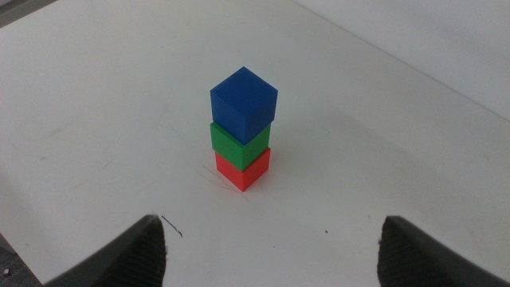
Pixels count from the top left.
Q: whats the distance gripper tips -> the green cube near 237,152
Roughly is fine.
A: About 29 centimeters.
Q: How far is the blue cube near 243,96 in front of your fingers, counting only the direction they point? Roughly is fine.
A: About 26 centimeters.
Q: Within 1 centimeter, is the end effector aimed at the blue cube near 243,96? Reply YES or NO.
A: NO.
